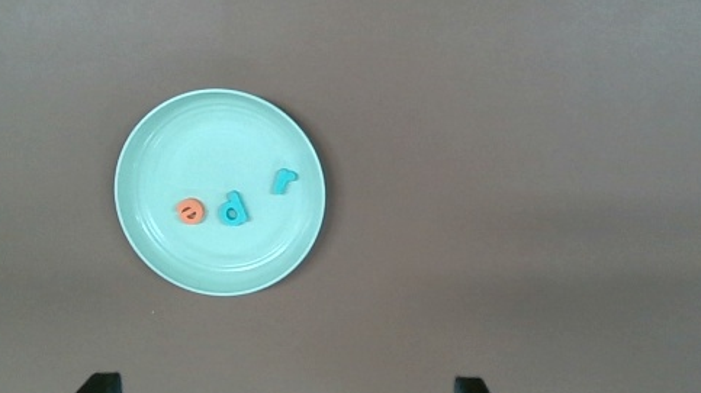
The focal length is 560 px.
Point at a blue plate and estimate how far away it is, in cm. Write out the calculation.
Position in the image: (215, 142)
Endpoints: (115, 192), (324, 192)
Apparent size = 324 - 115 = 209 px
True size ~ 19.8 cm
Distance from the camera = focal length * true size / apparent size = 560 * 19.8 / 209 = 53.1 cm
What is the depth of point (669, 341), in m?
0.57
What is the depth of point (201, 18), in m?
0.52
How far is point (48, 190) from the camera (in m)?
0.56
